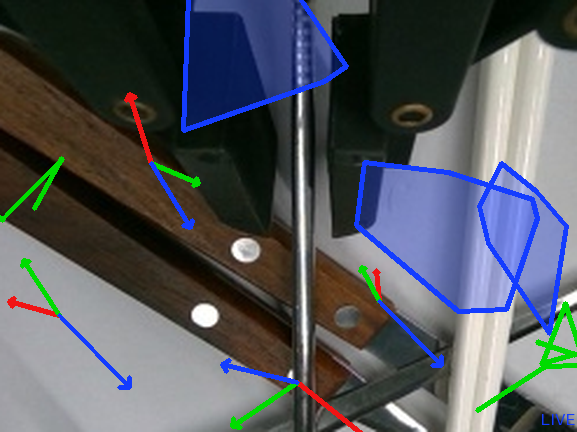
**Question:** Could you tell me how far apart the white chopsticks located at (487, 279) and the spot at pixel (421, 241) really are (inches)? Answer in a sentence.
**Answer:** The 3D distance between the white chopsticks located at (487, 279) and the spot at pixel (421, 241) comes to 0.7 in.

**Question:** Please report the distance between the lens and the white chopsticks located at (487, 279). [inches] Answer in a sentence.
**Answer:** The white chopsticks located at (487, 279) appear at a camera distance of 4.2 in.

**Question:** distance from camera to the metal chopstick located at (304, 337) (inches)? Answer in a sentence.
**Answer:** The range from the camera to the metal chopstick located at (304, 337) is 4.3 in.

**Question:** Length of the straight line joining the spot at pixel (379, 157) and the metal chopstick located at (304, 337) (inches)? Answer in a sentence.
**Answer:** The spot at pixel (379, 157) and the metal chopstick located at (304, 337) sit about 2.1 in from each other.

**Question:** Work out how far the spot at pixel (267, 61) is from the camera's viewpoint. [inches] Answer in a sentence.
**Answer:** In this image, the depth of the spot at pixel (267, 61) is roughly 3.8 in.

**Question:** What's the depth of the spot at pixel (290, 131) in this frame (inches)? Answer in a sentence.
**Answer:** The range from the camera to the spot at pixel (290, 131) is 3.7 in.

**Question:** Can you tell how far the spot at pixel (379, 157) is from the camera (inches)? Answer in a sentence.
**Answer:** The camera depth at the spot at pixel (379, 157) is 2.8 in.

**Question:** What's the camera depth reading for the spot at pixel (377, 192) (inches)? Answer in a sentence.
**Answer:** The range from the camera to the spot at pixel (377, 192) is 3.2 in.

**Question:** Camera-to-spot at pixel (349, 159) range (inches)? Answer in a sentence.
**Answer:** The depth of the spot at pixel (349, 159) is 2.8 in.

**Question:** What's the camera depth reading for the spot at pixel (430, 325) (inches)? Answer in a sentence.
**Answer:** From the lens, the spot at pixel (430, 325) is about 4.8 in away.

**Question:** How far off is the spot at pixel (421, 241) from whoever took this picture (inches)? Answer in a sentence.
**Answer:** From the viewpoint of this photo, the spot at pixel (421, 241) is 4.6 in away.

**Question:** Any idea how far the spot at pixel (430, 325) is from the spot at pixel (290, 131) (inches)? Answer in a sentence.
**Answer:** The straight-line distance between the spot at pixel (430, 325) and the spot at pixel (290, 131) is 2.5 in.

